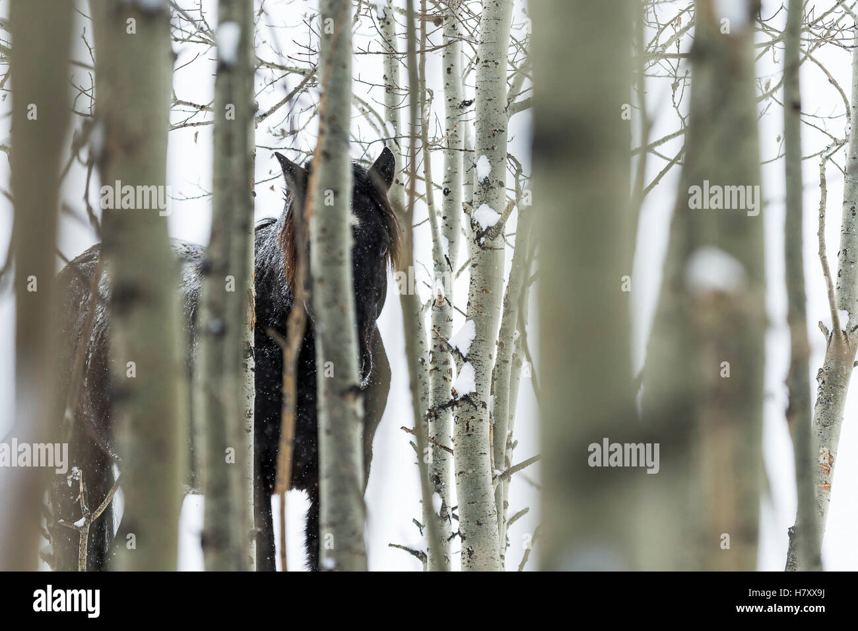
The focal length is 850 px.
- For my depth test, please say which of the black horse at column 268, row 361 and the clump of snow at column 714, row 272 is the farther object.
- The black horse
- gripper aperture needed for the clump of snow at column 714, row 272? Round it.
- Approx. 0.1 meters
